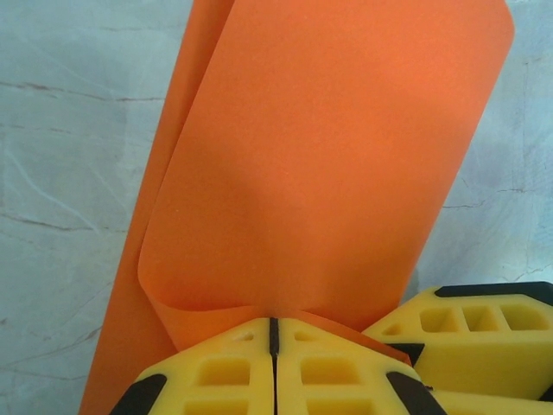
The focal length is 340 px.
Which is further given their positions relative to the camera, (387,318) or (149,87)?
(387,318)

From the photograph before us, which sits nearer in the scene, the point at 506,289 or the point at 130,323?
the point at 130,323

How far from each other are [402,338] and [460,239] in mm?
62

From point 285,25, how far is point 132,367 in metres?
0.08

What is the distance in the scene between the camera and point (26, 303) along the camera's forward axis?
0.200 ft

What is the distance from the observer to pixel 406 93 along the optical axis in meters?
0.09

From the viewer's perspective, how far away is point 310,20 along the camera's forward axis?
0.243 ft

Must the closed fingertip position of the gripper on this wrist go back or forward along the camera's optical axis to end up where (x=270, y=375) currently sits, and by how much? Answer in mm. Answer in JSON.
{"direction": "back", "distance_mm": 31}

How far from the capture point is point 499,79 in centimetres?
12.9

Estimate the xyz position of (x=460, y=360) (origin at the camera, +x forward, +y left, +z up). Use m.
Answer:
(0.097, -0.054, -0.044)

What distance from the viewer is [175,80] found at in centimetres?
6.6

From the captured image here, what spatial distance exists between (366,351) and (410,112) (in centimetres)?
6.6

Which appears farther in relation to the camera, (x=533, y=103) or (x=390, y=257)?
(x=533, y=103)

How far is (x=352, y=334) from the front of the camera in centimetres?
10.3

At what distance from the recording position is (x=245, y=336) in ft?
0.26

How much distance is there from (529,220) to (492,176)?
0.06m

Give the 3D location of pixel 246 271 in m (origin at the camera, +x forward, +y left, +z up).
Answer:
(0.084, 0.006, -0.016)

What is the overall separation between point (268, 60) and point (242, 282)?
0.05m

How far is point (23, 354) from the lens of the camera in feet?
0.20

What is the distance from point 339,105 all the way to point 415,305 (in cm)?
7.2

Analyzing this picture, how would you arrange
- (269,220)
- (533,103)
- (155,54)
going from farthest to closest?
(533,103), (269,220), (155,54)

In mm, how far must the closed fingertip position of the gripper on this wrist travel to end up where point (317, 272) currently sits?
21

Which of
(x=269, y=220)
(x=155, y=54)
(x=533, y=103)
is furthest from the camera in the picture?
(x=533, y=103)

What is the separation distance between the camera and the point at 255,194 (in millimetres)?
81

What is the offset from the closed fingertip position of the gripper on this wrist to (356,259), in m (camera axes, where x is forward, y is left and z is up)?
(0.011, -0.025, 0.020)

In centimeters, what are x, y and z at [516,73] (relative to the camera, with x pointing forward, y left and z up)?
(13.4, -9.7, 5.4)

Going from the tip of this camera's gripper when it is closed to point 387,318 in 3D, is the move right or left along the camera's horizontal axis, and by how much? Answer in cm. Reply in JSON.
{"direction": "right", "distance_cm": 3.7}
